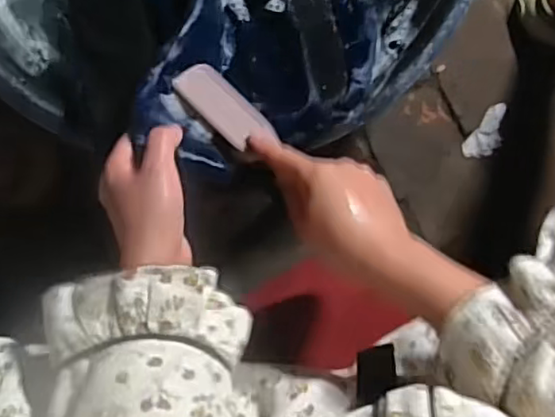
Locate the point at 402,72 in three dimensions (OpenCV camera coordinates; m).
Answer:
(0.128, -0.139, 0.616)

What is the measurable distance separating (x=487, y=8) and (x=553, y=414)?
531 millimetres

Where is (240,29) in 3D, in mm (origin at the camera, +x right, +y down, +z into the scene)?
(-37, -185, 634)

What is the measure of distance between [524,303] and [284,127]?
0.26m

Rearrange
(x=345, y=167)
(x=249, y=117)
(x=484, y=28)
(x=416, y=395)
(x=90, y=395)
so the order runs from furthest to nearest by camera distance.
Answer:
1. (x=484, y=28)
2. (x=249, y=117)
3. (x=345, y=167)
4. (x=90, y=395)
5. (x=416, y=395)

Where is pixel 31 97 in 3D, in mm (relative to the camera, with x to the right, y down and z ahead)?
(-239, -111, 629)

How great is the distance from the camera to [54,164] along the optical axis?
81.5 centimetres

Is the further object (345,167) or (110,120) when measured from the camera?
(110,120)

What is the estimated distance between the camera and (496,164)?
76.1 cm

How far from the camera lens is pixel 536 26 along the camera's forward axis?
71.1 centimetres

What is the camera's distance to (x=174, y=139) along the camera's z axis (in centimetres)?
48.0

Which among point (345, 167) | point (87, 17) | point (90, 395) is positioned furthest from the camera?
point (87, 17)

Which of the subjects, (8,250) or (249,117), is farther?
(8,250)

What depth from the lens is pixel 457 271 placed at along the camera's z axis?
43.6 centimetres

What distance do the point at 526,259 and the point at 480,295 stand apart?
3.9cm

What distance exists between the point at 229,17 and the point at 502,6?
344 millimetres

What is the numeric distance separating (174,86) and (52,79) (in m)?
0.21

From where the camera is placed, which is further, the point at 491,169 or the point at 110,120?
the point at 491,169

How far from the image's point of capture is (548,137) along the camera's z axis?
0.74 metres

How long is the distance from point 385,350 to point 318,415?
2.88 inches

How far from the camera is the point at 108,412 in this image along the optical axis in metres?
0.40

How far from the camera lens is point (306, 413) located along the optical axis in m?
0.48

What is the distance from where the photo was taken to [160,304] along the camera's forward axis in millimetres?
423
